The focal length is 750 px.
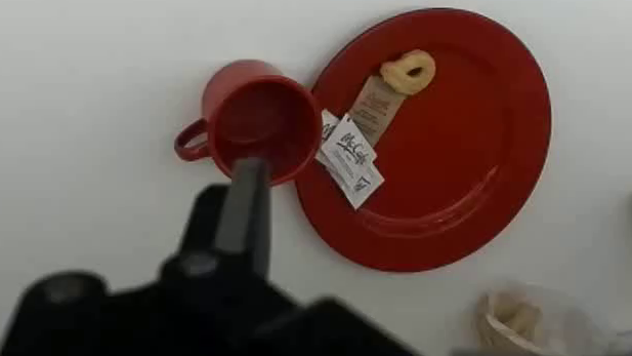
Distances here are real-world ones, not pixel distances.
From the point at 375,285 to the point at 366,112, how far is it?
0.610 feet

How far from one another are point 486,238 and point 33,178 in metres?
0.428

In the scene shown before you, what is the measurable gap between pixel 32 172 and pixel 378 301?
350mm

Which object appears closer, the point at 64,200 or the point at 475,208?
the point at 64,200

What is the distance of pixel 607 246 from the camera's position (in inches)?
32.15

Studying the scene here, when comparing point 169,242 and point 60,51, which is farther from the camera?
point 169,242

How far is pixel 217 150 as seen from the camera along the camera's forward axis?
1.985 ft

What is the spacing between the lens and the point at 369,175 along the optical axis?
0.677 meters

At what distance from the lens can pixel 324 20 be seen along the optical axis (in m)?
0.642

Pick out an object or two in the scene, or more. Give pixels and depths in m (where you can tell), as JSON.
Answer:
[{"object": "red plate", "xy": [469, 149], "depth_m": 0.725}, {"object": "ring-shaped biscuit", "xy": [395, 78]}, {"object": "red mug", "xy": [263, 123], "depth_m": 0.658}]

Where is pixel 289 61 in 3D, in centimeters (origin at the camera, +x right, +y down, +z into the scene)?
(-2.3, -10.2, 64.8)

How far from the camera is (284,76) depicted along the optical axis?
594mm

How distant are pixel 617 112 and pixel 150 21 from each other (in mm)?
471

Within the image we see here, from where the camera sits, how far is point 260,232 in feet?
0.437

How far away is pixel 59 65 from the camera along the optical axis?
1.969 feet

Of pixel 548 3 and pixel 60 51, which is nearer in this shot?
pixel 60 51

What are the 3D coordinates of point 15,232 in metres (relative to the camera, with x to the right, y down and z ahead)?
(-0.251, 0.044, 0.641)

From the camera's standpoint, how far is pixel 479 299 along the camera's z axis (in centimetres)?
79.6
